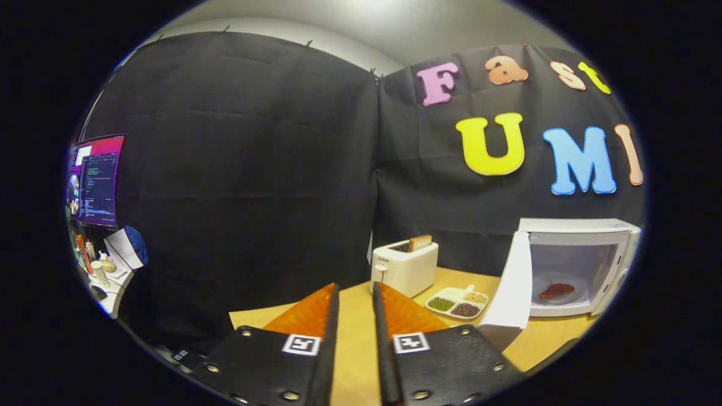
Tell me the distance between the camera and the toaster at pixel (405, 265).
About 443 mm
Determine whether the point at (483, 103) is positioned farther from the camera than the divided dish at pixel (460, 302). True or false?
True
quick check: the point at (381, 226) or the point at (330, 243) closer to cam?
The point at (330, 243)
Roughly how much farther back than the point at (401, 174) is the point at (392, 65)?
About 1026 mm
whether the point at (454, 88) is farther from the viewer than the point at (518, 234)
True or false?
True
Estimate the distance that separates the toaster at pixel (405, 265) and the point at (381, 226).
About 569 mm
